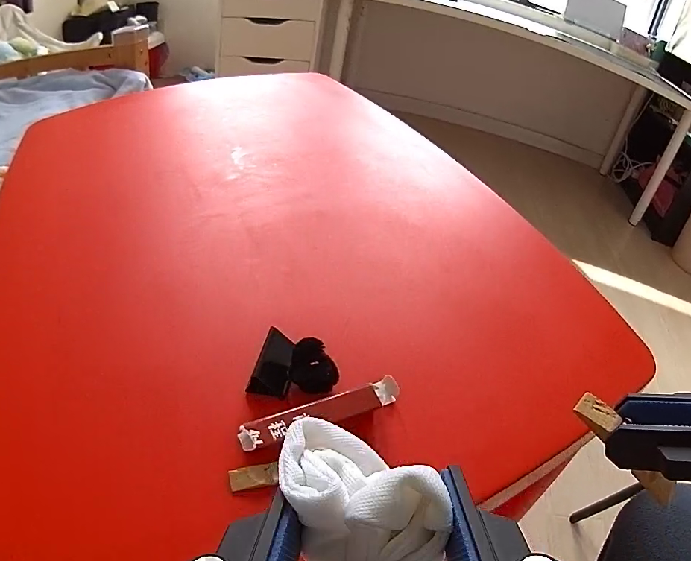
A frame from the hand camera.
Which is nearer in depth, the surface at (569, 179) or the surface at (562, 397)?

It looks like the surface at (562, 397) is nearer.

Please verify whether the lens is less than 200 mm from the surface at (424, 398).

No

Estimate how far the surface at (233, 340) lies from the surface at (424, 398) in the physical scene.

roughly 128 mm

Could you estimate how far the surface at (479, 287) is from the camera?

The depth is 365 mm.

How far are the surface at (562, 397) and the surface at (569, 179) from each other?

Roughly 1842 mm in a straight line.

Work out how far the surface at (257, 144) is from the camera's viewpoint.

520 mm.

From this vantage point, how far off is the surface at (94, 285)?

Its depth is about 320 mm.

